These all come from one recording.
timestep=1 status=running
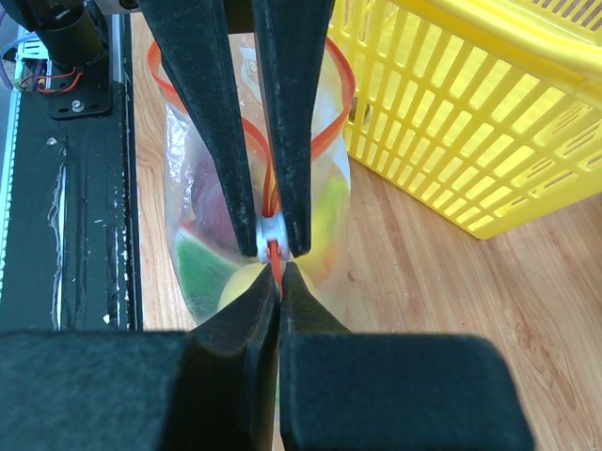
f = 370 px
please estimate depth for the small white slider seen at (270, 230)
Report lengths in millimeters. Roughly 108 millimetres.
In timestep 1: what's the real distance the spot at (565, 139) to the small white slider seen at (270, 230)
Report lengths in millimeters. Roughly 215 millimetres.
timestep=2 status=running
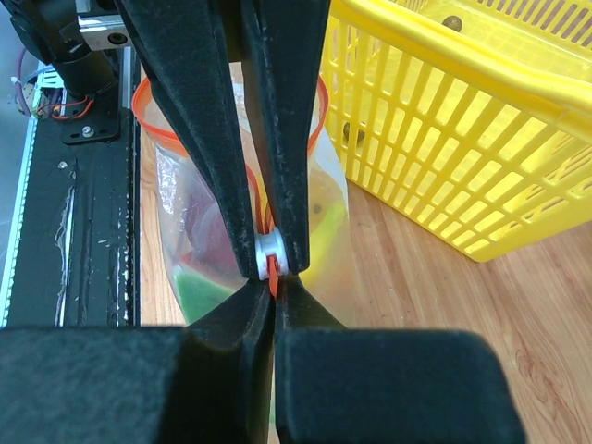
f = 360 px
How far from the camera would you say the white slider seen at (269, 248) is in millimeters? Roughly 107 millimetres.
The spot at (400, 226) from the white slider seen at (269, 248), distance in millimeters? Roughly 320 millimetres.
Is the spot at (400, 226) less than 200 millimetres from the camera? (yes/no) No.
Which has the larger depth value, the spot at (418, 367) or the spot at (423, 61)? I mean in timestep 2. The spot at (423, 61).
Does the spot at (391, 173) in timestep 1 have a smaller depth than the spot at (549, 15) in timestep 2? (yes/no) Yes.
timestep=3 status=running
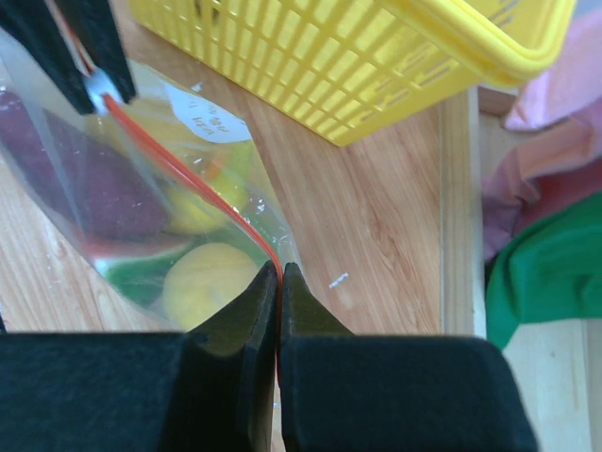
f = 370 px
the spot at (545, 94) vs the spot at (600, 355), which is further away The spot at (600, 355).
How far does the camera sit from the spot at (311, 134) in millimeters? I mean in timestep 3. Roughly 411 millimetres.
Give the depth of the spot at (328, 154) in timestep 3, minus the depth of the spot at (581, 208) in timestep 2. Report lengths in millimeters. 185 millimetres.
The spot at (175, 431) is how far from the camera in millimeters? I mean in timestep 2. Roughly 33 millimetres.
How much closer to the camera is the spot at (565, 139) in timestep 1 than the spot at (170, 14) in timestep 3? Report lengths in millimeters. 90 millimetres.
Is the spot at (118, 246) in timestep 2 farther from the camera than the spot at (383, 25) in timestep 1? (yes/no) Yes.
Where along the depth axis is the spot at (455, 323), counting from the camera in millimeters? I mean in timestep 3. Roughly 403 millimetres.
